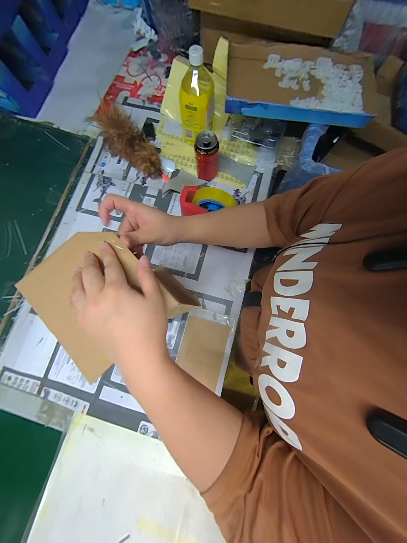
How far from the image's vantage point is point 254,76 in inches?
19.54

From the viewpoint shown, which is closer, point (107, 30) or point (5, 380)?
point (5, 380)

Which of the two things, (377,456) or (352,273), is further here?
(352,273)

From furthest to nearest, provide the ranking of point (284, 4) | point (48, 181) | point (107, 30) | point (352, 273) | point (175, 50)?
point (107, 30), point (175, 50), point (48, 181), point (284, 4), point (352, 273)

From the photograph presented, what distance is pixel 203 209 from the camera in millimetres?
423

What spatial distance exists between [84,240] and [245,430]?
0.291 meters

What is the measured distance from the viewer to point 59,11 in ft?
2.276

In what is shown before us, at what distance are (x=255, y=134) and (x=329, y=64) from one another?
0.238 metres

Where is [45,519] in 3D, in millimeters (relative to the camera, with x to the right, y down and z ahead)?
(-333, 523, 377)

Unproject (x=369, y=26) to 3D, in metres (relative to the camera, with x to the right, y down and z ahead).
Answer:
(0.618, -0.913, 0.668)

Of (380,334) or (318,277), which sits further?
(318,277)

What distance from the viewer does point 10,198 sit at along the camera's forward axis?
560mm

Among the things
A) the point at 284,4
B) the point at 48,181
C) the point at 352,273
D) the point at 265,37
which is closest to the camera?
the point at 352,273

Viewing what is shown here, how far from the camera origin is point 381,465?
116mm

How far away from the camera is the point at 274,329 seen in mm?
218

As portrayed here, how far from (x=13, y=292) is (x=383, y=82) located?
147.6 cm

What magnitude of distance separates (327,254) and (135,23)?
1.108 m

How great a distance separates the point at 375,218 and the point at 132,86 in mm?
870

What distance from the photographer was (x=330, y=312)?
0.546 feet

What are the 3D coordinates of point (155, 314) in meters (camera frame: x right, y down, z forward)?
(-0.047, 0.042, 0.177)

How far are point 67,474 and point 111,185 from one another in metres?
0.737

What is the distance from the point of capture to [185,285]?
19.24 inches

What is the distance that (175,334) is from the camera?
469 mm
